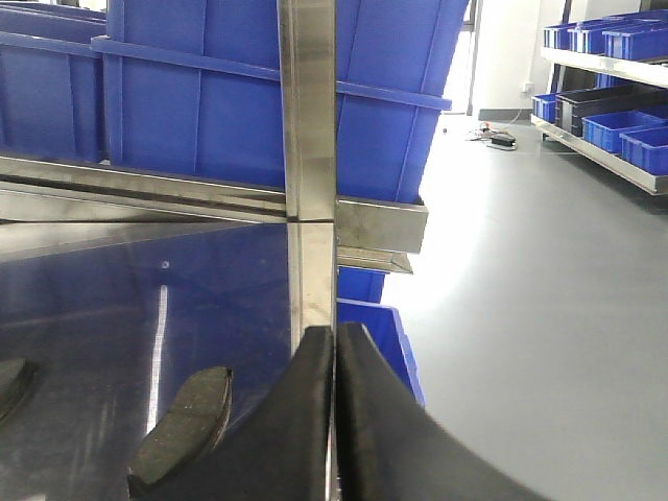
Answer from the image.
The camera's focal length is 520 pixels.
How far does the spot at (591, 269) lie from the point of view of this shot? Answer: It's about 2594 mm away.
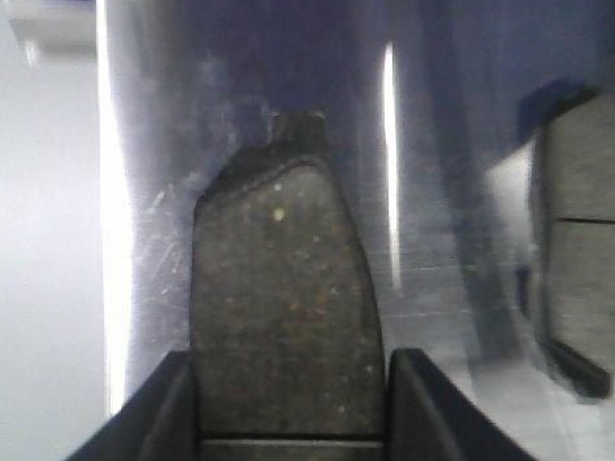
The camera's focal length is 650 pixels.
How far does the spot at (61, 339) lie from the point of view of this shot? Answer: It's about 983 mm away.
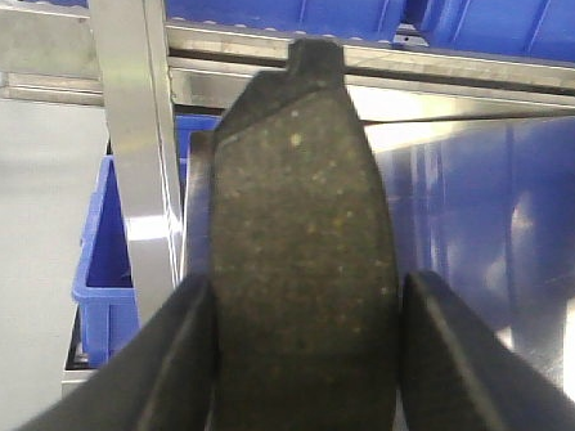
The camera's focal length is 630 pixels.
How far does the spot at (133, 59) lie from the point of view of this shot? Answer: It's about 601 mm away.
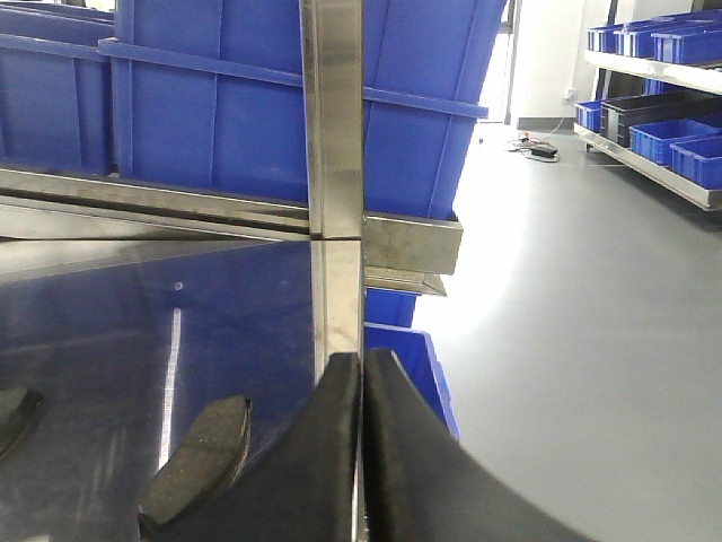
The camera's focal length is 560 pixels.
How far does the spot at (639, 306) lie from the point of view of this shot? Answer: It's about 2456 mm away.
